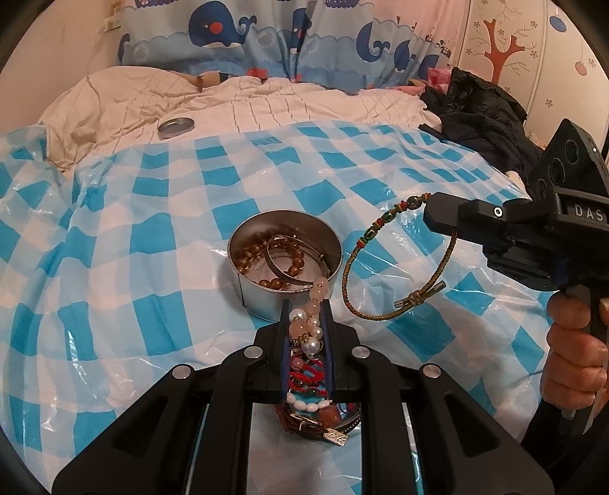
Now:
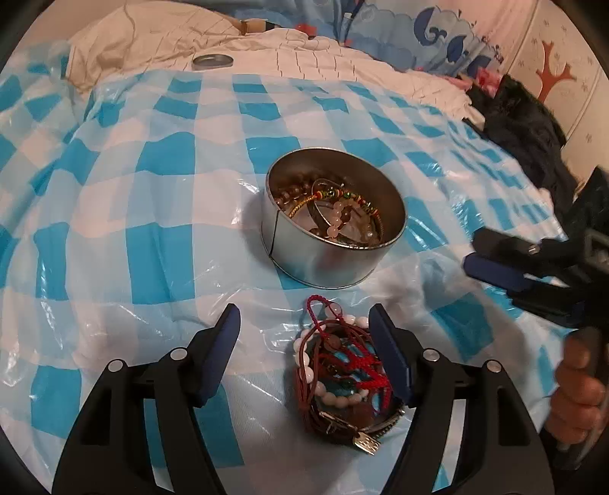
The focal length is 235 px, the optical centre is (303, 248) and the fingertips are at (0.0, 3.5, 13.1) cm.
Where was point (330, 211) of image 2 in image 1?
[288, 259]
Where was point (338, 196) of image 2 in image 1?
[292, 246]
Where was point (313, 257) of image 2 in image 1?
[272, 303]
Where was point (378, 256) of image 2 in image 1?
[327, 290]
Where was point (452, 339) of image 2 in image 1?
[409, 345]
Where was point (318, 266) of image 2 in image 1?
[277, 308]
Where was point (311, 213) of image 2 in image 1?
[270, 266]
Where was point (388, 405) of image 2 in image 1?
[353, 406]
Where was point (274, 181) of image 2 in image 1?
[237, 245]
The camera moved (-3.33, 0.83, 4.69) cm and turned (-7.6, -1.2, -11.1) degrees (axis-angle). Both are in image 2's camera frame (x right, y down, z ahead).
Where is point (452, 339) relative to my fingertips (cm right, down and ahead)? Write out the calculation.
In image 1: (409, 345)
Lens distortion: too large to triangulate
Estimated depth ≈ 14.8 cm
Right of the camera ≈ 11.9 cm
Down from the camera ≈ 7.3 cm
Offset = (right, down, depth) − fingertips = (11.9, 7.3, 14.8) − (0.0, 3.5, 13.1) = (11.9, 3.8, 1.7) cm
Between the fingers? no
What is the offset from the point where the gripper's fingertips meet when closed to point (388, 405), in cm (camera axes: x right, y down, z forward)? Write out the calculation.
In image 1: (353, 406)
Lens distortion: too large to triangulate
Estimated depth ≈ 11.5 cm
Right of the camera ≈ 5.3 cm
Down from the camera ≈ 9.8 cm
Offset = (right, down, depth) − fingertips = (5.3, 9.8, 11.5) − (0.0, 3.5, 13.1) = (5.3, 6.3, -1.6) cm
Between the fingers? no
